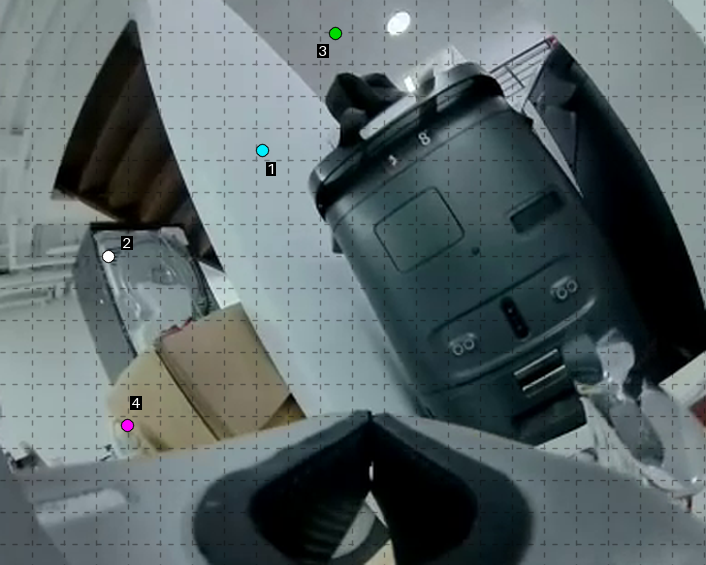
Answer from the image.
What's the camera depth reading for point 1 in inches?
38.0 inches
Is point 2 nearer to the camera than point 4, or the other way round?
point 4
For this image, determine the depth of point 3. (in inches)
164.3 inches
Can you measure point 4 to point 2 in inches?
36.2 inches
